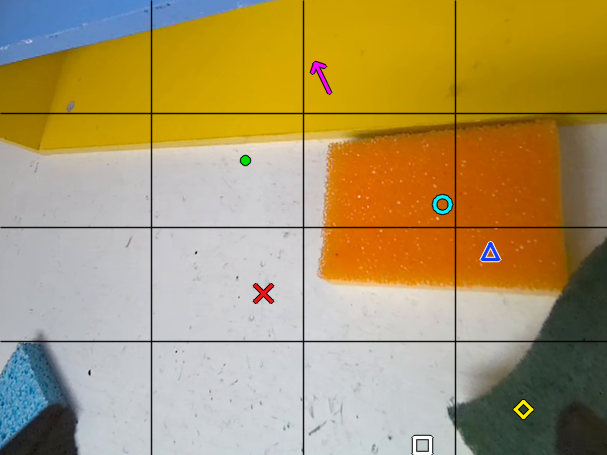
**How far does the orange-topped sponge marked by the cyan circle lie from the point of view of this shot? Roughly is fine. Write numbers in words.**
two hundred forty-one millimetres

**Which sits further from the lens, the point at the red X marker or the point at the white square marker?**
the point at the red X marker

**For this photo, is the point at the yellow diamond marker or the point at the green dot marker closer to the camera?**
the point at the yellow diamond marker

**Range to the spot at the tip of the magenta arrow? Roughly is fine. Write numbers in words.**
three hundred six millimetres

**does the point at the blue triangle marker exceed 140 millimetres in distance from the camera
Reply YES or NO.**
YES

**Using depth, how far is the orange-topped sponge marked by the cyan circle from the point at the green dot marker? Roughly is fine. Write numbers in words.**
one hundred forty-five millimetres

